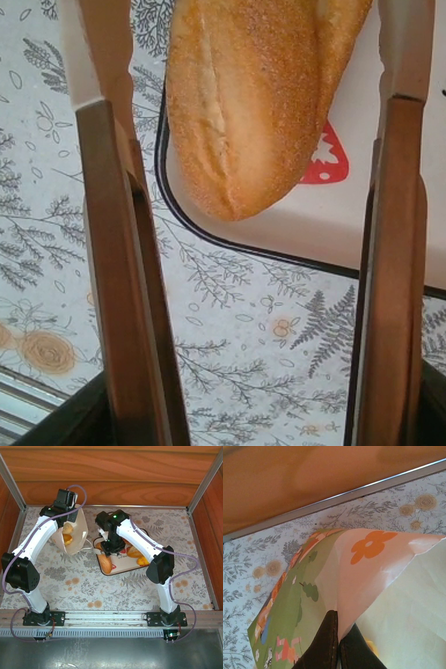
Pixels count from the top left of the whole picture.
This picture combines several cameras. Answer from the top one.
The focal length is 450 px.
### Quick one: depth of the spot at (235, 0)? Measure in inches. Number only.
5.8

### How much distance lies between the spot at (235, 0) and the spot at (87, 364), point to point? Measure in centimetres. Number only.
26.0

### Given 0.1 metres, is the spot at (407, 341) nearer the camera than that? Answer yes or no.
yes

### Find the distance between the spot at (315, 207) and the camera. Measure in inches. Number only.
9.2

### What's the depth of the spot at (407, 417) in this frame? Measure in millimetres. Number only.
71

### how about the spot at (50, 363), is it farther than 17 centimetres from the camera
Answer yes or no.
yes

